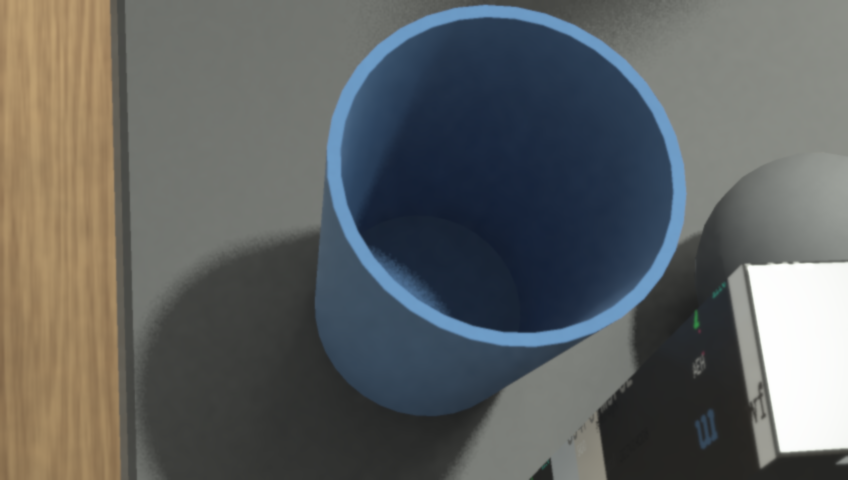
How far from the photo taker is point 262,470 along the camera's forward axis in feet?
1.702

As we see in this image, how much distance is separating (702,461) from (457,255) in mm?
157

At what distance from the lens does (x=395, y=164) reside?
20.40 inches

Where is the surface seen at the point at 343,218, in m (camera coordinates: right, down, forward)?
(-0.017, -0.005, 0.443)

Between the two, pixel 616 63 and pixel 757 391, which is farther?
pixel 616 63

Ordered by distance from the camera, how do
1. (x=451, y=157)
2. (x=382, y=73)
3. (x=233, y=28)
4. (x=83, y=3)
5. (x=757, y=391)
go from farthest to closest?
(x=83, y=3) → (x=233, y=28) → (x=451, y=157) → (x=382, y=73) → (x=757, y=391)

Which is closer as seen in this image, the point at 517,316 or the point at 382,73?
the point at 382,73

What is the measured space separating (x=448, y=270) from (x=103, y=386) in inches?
35.57

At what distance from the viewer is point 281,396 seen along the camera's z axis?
0.527 meters

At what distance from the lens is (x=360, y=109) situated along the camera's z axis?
46.8cm

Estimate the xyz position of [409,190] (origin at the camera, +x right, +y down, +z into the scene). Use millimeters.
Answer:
(-4, -13, 535)

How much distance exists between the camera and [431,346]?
45.6cm

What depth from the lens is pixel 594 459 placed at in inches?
18.44

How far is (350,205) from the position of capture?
515mm

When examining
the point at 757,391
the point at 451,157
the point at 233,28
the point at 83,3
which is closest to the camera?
the point at 757,391

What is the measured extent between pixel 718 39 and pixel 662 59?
0.019 metres

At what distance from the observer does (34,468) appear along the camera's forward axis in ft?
4.542

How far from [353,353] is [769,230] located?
107 millimetres

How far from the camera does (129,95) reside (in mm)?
548

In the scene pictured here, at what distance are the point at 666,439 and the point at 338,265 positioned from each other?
0.291ft

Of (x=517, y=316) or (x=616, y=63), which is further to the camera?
(x=517, y=316)

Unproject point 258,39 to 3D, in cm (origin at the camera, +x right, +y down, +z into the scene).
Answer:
(-4.5, -5.5, 56.2)
